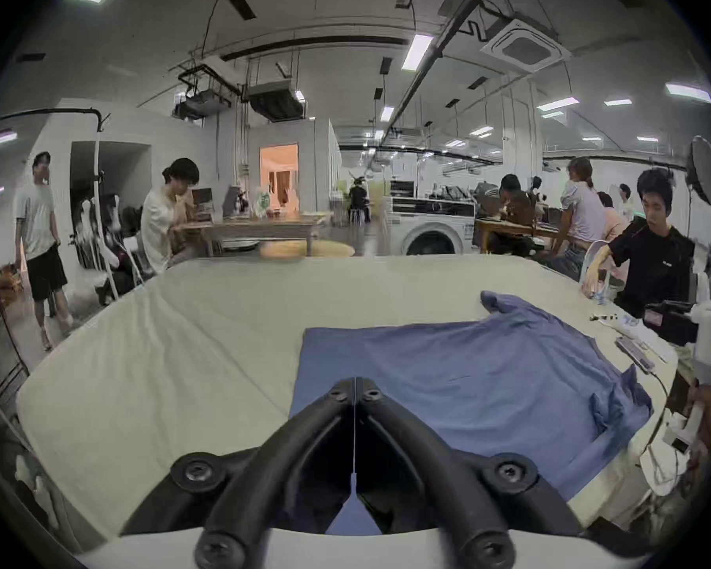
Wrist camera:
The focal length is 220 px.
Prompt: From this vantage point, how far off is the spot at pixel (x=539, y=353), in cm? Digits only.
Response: 35.6

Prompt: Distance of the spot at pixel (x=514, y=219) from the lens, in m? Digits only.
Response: 1.382

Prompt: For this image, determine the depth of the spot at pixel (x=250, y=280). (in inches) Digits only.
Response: 28.7

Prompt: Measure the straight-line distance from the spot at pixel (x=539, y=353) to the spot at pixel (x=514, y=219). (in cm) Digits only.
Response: 145.6

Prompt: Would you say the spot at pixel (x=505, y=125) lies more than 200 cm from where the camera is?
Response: yes

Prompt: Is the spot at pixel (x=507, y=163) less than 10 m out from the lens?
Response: yes

